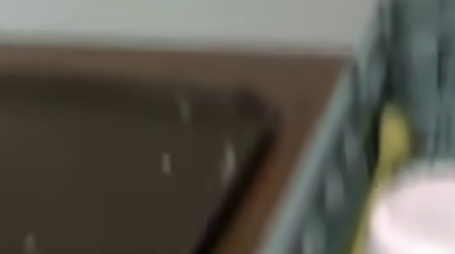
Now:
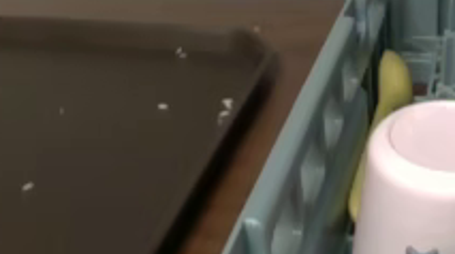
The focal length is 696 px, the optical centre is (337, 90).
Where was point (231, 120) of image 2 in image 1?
[233, 178]
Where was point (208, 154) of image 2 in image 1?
[210, 212]
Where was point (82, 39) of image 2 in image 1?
[87, 91]
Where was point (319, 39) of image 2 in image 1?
[321, 102]
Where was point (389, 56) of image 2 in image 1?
[390, 112]
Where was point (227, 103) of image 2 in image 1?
[230, 159]
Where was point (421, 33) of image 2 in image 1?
[422, 90]
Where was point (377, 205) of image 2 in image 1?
out of view
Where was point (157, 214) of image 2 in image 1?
out of view
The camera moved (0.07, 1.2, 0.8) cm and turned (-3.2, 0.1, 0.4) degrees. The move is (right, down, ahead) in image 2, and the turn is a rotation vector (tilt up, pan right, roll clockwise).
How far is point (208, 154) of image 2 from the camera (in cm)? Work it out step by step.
Same point in image 1: (210, 212)
Lens distortion: small
Corrected for the turn = (210, 212) rotated by (3.2, -0.1, -0.4) degrees = (211, 173)
Disparity in y = 173 - 154 = 19 px
Pixels from centre = 173 - 90 = 83 px
Depth = (focal length * move down - pixels from centre * move ahead) / disparity = (696 * 1.2 - 83 * 0.8) / 19 = (835.2 - 66.4) / 19 = 768.8 / 19 = 40.5 cm
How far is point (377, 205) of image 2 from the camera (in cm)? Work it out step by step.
Same point in image 1: out of view, so can't triangulate
Depth ~ 23.9 cm
